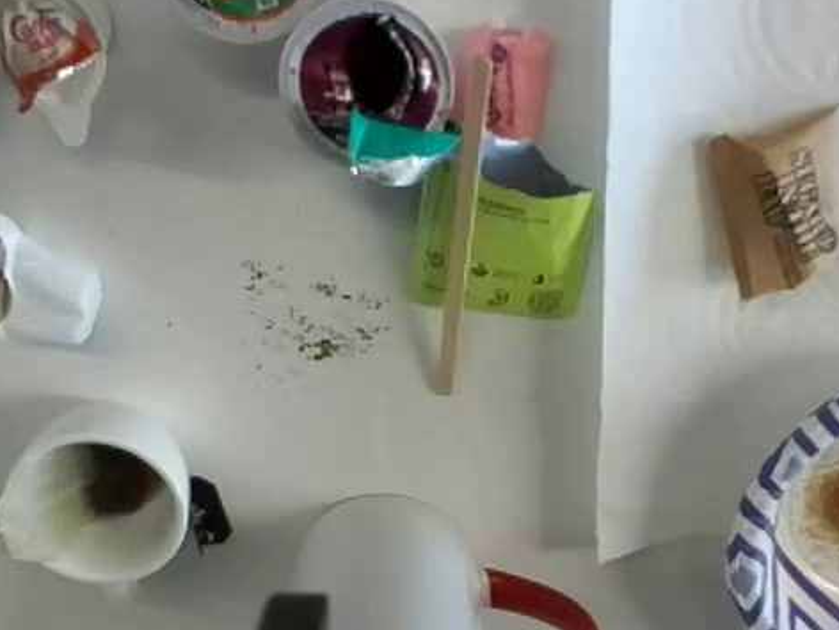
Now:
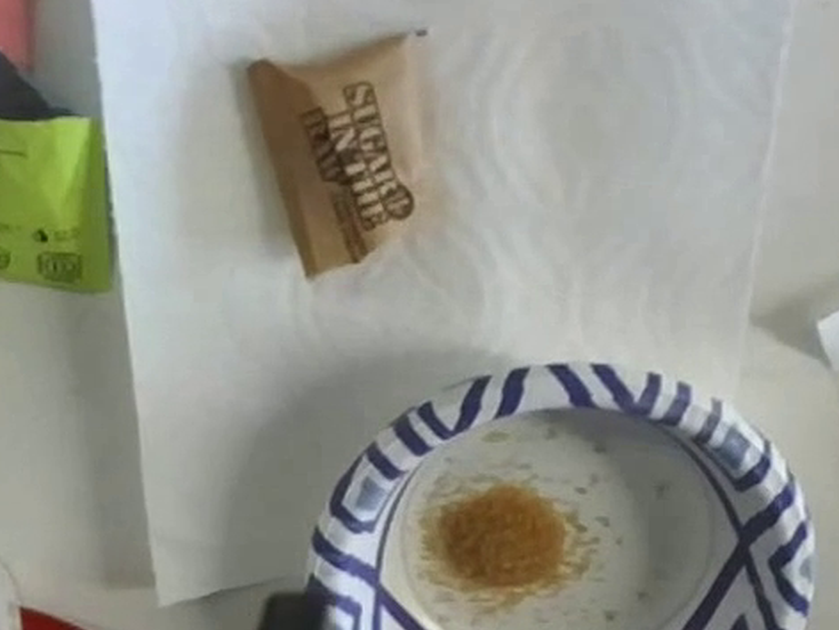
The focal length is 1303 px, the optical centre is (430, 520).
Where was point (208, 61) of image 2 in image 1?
[680, 139]
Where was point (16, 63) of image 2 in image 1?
[540, 151]
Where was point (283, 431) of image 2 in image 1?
[702, 420]
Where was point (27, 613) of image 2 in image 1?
[491, 572]
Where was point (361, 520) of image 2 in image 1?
[782, 489]
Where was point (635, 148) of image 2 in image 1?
out of view
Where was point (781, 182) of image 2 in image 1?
out of view
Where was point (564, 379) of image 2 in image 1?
out of view
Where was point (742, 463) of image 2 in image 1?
out of view
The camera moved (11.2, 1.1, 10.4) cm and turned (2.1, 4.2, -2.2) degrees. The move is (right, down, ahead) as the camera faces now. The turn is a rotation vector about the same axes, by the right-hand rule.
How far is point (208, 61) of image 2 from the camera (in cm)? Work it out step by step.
Same point in image 1: (680, 139)
Lens distortion: small
Without the rotation = (680, 139) rotated by (-2.1, -4.2, 2.2) degrees = (593, 202)
Shift in x = 593 - 208 = 385 px
Pixels from centre = 593 - 430 = 163 px
Depth = (focal length × move right - pixels from centre × move ahead) / shift = (1303 × 11.2 - 163 × 10.4) / 385 = (14593.6 - 1695.2) / 385 = 12898.4 / 385 = 33.5 cm
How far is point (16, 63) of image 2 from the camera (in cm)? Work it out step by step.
Same point in image 1: (540, 151)
Lens distortion: small
Without the rotation = (540, 151) rotated by (-2.1, -4.2, 2.2) degrees = (457, 206)
Shift in x = 457 - 16 = 441 px
Pixels from centre = 457 - 430 = 27 px
Depth = (focal length × move right - pixels from centre × move ahead) / shift = (1303 × 11.2 - 27 × 10.4) / 441 = (14593.6 - 280.8) / 441 = 14312.8 / 441 = 32.5 cm
